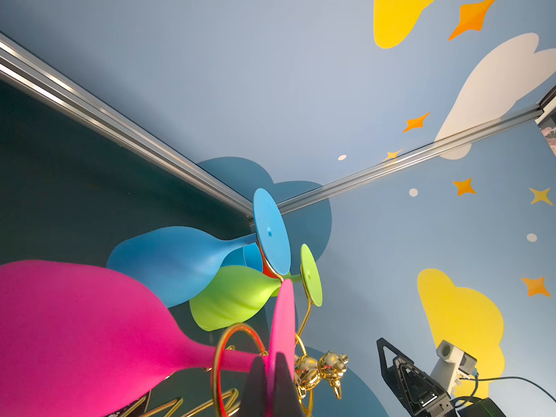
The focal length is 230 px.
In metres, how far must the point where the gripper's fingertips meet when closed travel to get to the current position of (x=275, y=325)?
0.017

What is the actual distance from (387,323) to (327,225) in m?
0.351

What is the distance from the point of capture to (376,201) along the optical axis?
0.828m

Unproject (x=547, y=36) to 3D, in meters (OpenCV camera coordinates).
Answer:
(0.491, -0.291, 0.492)

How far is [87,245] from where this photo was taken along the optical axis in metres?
0.326

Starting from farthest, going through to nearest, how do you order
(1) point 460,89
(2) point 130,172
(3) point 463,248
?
1. (3) point 463,248
2. (1) point 460,89
3. (2) point 130,172

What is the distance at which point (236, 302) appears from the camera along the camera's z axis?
0.283m

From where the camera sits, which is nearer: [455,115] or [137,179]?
[137,179]

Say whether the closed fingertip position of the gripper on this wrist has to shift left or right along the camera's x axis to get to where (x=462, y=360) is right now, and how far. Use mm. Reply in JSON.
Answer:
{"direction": "right", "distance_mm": 335}

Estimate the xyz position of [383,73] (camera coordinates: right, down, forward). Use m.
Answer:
(0.194, -0.231, 0.472)

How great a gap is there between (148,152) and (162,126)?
64 mm

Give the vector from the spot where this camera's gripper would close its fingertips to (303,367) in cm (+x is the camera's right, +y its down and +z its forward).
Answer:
(2.7, 6.5, 9.7)

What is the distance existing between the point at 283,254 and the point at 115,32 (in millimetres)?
331

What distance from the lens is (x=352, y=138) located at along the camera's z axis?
646 mm

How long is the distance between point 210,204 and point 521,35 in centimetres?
71.3

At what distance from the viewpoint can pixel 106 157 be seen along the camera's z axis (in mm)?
401

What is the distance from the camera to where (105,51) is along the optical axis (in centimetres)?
31.9

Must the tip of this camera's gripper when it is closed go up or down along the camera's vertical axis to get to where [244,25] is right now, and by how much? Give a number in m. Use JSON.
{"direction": "up", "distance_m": 0.286}

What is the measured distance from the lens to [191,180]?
527mm

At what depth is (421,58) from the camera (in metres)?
0.463

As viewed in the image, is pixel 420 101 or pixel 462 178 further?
pixel 462 178

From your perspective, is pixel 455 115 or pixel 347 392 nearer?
pixel 455 115

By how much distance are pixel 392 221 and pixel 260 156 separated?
0.490 meters

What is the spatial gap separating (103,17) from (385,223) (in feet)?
2.641

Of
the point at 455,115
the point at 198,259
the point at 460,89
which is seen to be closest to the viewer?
the point at 198,259

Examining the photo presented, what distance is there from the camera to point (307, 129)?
568mm

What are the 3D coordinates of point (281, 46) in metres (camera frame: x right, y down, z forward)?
(0.004, -0.223, 0.375)
